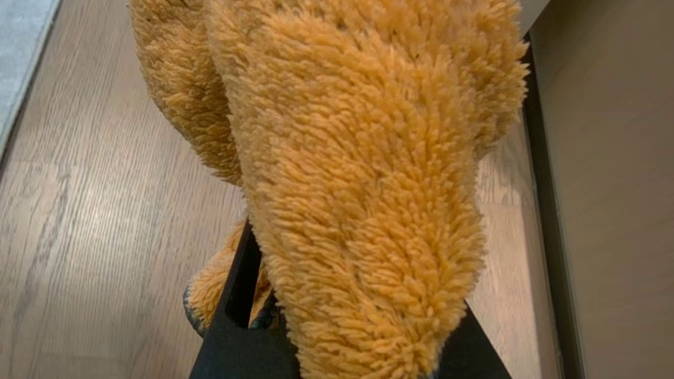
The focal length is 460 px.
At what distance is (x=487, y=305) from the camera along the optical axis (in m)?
0.741

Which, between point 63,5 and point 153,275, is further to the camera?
point 63,5

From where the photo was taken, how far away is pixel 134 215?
2.304 feet

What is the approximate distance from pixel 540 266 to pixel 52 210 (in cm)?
79.5

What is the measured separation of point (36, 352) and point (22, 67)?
0.500 metres

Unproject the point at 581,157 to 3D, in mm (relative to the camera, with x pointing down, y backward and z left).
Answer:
(-47, -723, -360)

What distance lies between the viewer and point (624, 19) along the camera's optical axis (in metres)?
0.661

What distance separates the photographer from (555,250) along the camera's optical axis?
76.5cm

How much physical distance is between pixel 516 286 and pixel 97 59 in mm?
827

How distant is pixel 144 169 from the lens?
0.736 m

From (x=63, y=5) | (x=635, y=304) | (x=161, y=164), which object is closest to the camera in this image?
(x=635, y=304)

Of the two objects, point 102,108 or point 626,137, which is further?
point 102,108

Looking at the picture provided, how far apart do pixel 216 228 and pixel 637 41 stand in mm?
636

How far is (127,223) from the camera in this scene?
0.695m

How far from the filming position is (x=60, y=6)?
84.2 centimetres

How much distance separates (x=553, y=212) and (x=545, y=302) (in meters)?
0.144

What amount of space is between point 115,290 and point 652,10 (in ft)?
2.667

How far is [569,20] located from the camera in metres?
0.775

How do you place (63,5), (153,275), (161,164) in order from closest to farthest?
(153,275) < (161,164) < (63,5)

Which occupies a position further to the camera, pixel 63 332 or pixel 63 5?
pixel 63 5

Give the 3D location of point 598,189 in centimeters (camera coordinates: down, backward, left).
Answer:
(0.0, -68.1, -36.3)

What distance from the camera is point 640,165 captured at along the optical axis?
24.07 inches

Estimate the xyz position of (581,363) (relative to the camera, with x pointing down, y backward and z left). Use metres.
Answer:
(0.246, -0.676, -0.342)
